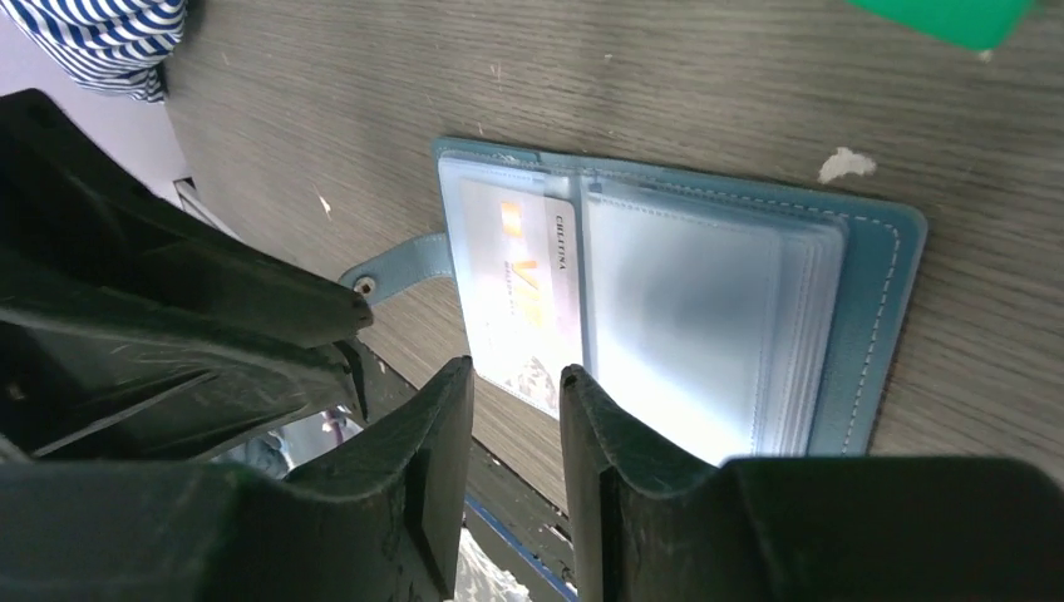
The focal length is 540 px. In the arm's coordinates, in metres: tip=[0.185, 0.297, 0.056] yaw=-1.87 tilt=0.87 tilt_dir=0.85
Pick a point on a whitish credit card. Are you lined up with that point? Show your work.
Whitish credit card: at (518, 291)
Where the gripper would land if lowered straight down: (593, 328)
Gap right in the image: about -0.035 m
Gap up in the image: about -0.001 m
Image right, in the arm's axes = (cos(yaw), sin(yaw)) = (cos(-1.87), sin(-1.87)) = (-0.295, -0.956)
Image up, in the arm's axes = (-sin(yaw), cos(yaw)) = (0.956, -0.295)
Move = gap right * image right + gap up * image up = -0.035 * (-0.295, -0.956) + (-0.001) * (0.956, -0.295) = (0.009, 0.034) m
Goal = tip + move = (0.185, 0.297) + (0.009, 0.034) = (0.194, 0.331) m
Length of the move = sqrt(0.009^2 + 0.034^2) = 0.035 m
Lined up (within 0.02 m)? 0.035 >= 0.02, so no
